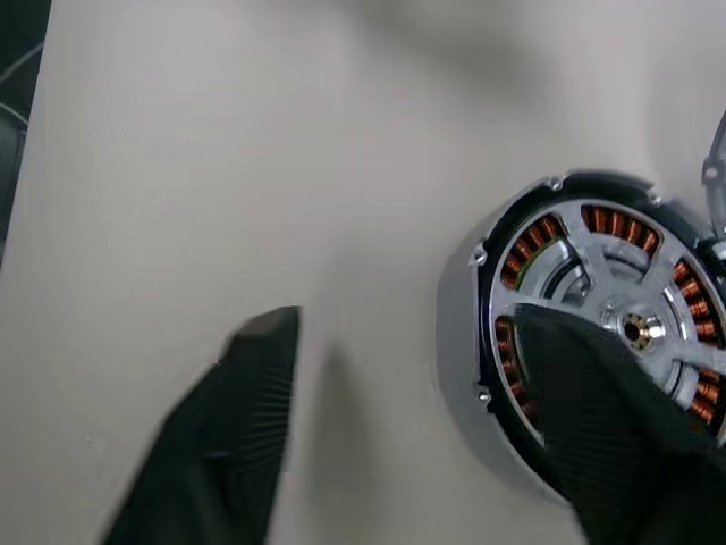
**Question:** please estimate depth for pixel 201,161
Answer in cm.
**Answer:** 13.5 centimeters

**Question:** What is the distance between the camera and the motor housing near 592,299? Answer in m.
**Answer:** 0.125 meters

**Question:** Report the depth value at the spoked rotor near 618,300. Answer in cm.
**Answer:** 12.7 centimeters

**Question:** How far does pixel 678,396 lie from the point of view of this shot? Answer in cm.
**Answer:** 12.3 centimeters

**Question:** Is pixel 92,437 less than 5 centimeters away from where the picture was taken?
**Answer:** nope

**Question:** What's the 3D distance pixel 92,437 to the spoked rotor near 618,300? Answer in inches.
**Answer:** 5.6 inches

